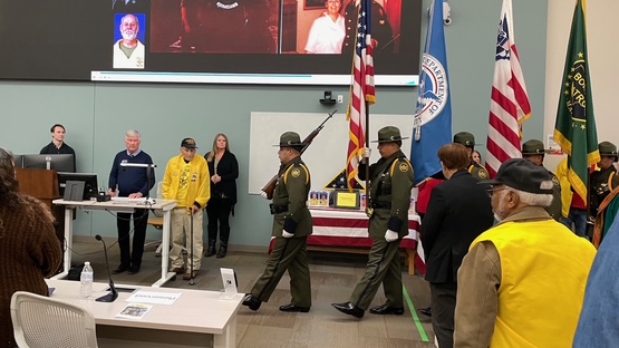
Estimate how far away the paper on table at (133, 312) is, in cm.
231.7
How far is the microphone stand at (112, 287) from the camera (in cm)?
253.5
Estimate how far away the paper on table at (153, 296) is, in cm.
254.9
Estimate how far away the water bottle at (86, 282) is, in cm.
257.6
